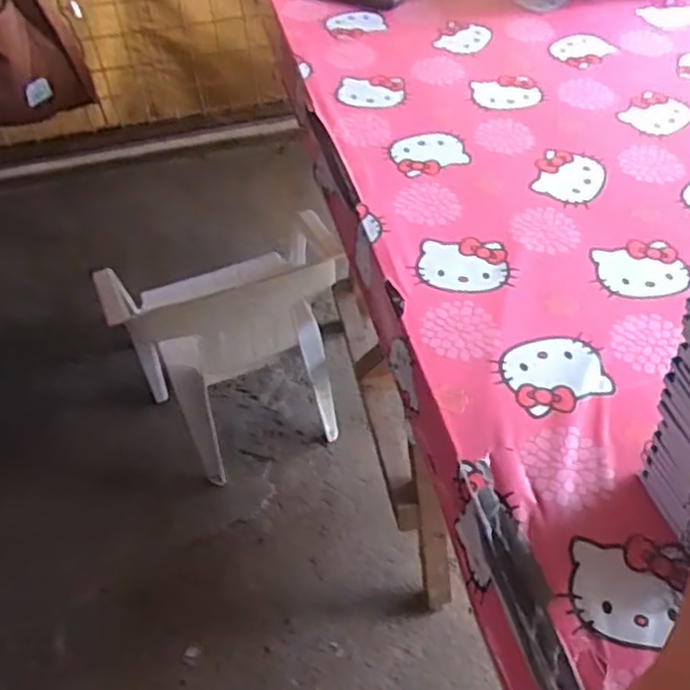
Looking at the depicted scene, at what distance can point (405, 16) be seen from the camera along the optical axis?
3.224 feet

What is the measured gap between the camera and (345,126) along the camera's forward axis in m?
0.794

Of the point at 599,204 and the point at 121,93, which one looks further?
the point at 121,93

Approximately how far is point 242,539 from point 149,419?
387 mm

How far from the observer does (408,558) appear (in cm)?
127.5

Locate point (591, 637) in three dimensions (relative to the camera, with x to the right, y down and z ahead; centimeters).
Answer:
(14.2, 16.8, 38.4)

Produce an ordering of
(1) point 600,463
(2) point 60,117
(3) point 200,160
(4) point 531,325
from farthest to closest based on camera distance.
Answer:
(3) point 200,160 → (2) point 60,117 → (4) point 531,325 → (1) point 600,463

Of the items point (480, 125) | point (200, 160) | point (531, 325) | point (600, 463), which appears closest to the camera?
point (600, 463)

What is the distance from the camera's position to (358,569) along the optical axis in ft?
4.524

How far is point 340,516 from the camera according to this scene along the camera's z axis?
1461mm

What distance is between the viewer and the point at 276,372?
1.731 m

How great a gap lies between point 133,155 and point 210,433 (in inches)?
24.51

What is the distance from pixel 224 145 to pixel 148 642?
1005 millimetres

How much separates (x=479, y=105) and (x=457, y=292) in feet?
1.024

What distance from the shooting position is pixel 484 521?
44.5cm

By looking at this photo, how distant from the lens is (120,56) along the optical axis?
4.976ft

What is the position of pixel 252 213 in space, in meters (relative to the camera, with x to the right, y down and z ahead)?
(-0.200, -0.283, 1.622)

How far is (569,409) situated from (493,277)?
0.504 feet

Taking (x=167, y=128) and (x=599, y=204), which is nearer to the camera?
(x=599, y=204)

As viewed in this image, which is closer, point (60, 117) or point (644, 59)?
point (644, 59)

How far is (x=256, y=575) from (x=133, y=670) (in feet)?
0.893

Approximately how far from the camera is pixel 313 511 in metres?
1.474

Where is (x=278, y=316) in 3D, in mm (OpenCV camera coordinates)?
(-114, -46, 1265)
